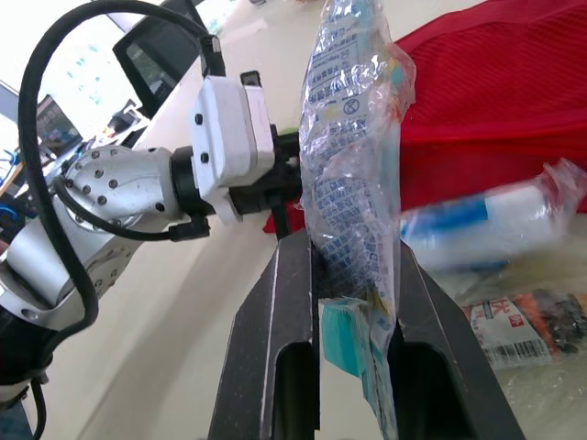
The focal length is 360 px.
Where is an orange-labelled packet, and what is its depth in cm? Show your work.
Position in the image: (523, 321)
Edge pixels: (523, 294), (538, 363)
Size in the image = sqrt((538 - 523)^2 + (363 - 294)^2) = 71 px
Actual size ≈ 2.5 cm
Distance from the camera = focal length * actual size / size in the image = 360 * 2.5 / 71 = 12.7 cm
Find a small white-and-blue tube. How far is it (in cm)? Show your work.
Position in the image: (495, 221)
Edge pixels: (489, 189), (512, 257)
Size in the image = sqrt((512 - 489)^2 + (257 - 189)^2) = 72 px
Actual size ≈ 3.5 cm
Distance from the camera = focal length * actual size / size in the image = 360 * 3.5 / 72 = 17.5 cm
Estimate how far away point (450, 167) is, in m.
0.196
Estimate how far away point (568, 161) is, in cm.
16.1
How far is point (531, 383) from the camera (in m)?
0.136
